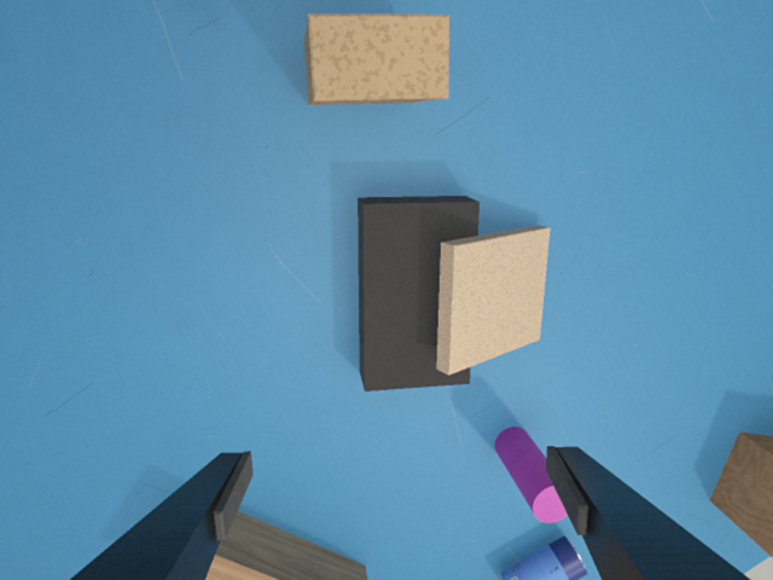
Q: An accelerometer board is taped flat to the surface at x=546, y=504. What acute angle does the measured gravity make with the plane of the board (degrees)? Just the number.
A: 90
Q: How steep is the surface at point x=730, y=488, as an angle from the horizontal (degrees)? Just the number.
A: 90
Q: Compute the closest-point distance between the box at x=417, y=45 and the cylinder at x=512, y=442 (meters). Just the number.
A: 0.202
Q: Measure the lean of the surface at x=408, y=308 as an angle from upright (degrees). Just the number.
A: 90
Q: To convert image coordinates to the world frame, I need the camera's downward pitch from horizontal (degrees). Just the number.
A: 70
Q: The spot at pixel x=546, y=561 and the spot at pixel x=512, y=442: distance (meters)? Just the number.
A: 0.094
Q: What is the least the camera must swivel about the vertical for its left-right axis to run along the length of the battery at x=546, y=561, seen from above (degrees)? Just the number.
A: 28
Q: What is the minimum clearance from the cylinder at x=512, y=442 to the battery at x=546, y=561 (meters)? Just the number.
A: 0.068
